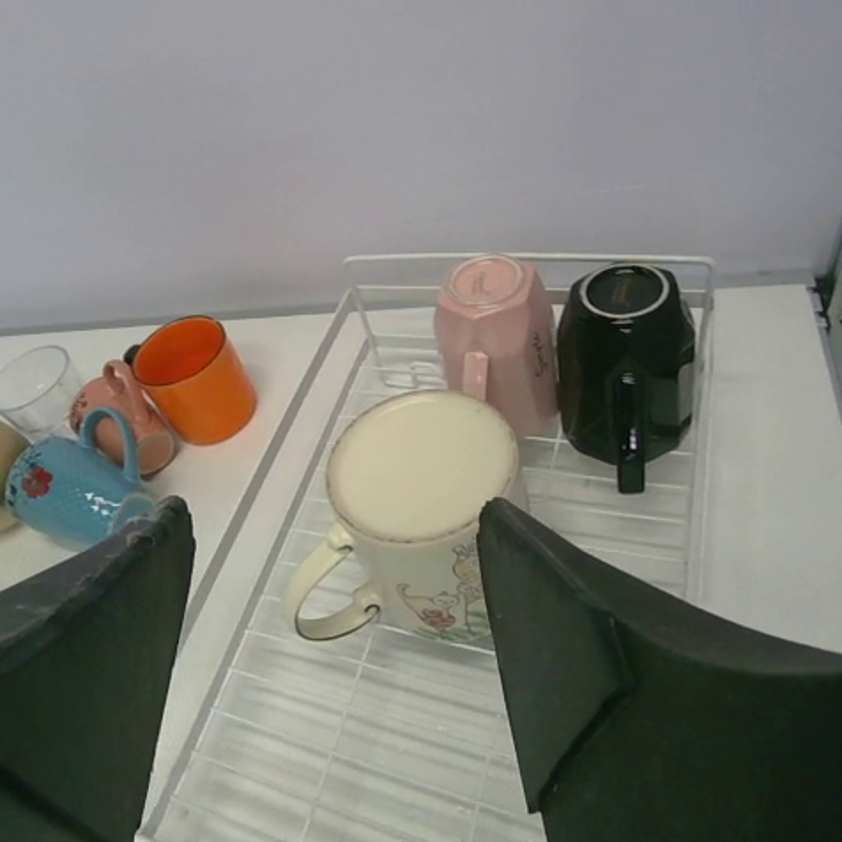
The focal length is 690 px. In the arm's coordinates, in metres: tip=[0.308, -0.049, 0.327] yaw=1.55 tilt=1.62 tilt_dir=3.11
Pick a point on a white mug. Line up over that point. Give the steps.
White mug: at (416, 467)
Spot straight below the gripper: (504, 835)
Offset right in the picture: about -0.006 m
Offset up in the picture: about 0.136 m
Picture right, in the arm's axes = (cos(yaw), sin(yaw)) = (cos(1.55), sin(1.55)) = (0.021, 1.000)
Picture up, in the arm's axes = (-sin(yaw), cos(yaw)) = (-1.000, 0.021)
Move = offset right * picture right + offset up * picture up = -0.006 * (0.021, 1.000) + 0.136 * (-1.000, 0.021) = (-0.136, -0.003) m
Goal = tip + move = (0.308, -0.049) + (-0.136, -0.003) = (0.172, -0.052) m
Length of the move = sqrt((-0.136)^2 + (-0.003)^2) = 0.136 m
Already lined up (within 0.02 m)? 0.136 >= 0.02, so no
